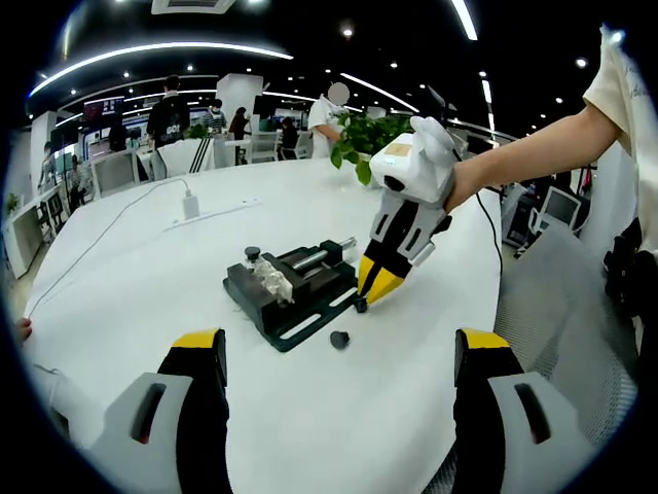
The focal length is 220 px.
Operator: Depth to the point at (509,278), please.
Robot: 13in
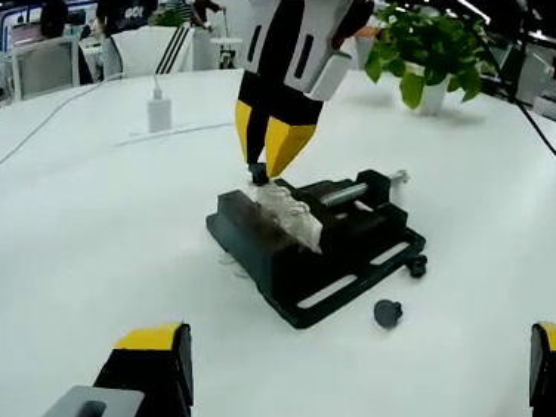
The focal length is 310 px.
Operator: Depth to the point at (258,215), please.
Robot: 9in
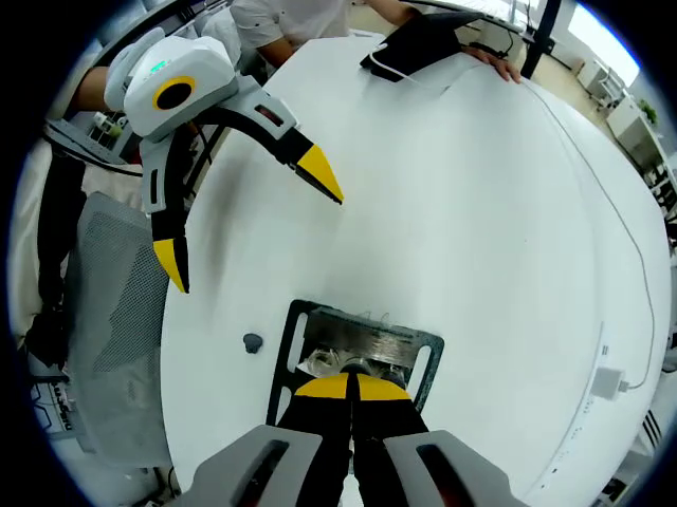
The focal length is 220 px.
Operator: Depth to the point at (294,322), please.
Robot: 7in
